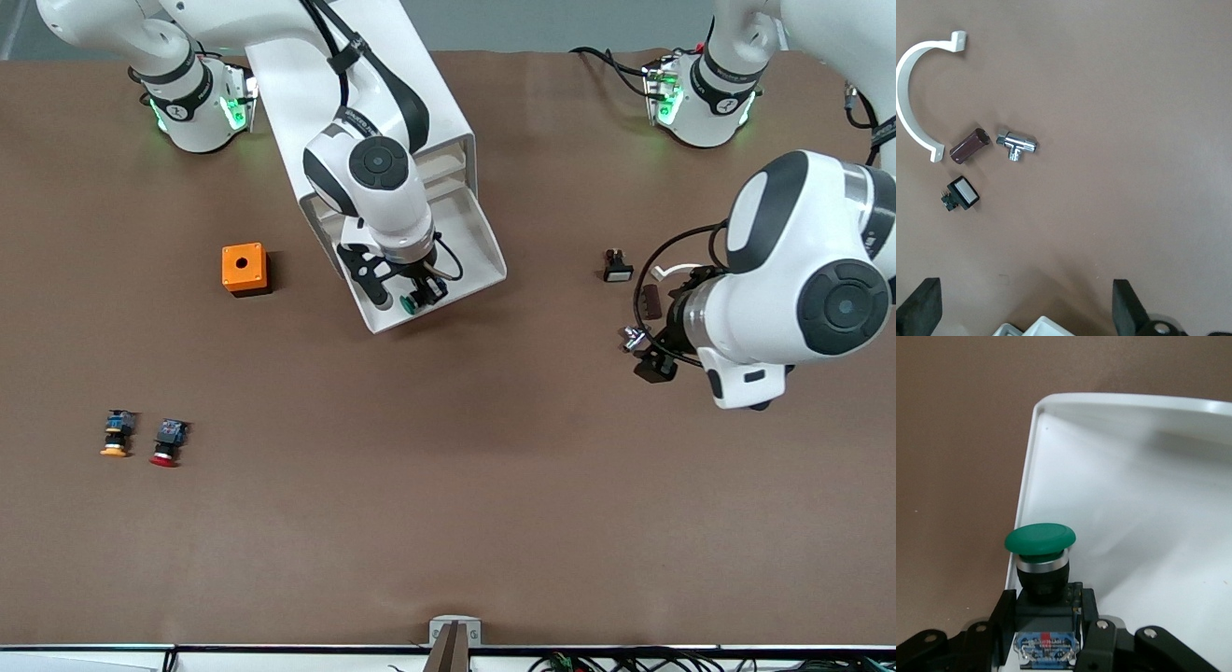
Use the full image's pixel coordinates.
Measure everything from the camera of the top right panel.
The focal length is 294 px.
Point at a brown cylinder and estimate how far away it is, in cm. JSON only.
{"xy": [968, 145], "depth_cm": 44.1}
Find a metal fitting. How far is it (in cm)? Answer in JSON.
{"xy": [1016, 142], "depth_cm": 42.6}
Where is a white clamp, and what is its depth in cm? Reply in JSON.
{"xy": [904, 92], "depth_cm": 45.7}
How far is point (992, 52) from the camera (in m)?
0.406
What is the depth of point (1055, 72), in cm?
39.5
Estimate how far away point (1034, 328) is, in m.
0.456
